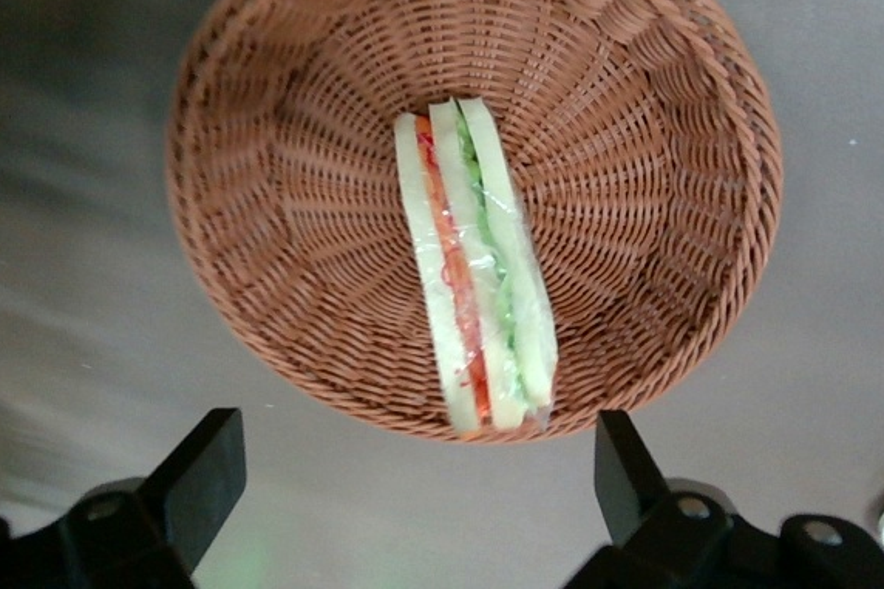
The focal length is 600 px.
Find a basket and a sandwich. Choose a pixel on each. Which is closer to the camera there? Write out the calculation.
Basket: pixel (280, 79), depth ~ 30.1 cm
Sandwich: pixel (476, 272), depth ~ 26.3 cm
Comparison: 26.3 < 30.1
Closer: sandwich
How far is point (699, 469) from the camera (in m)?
0.437
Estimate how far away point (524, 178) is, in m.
0.314
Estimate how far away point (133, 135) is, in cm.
33.7
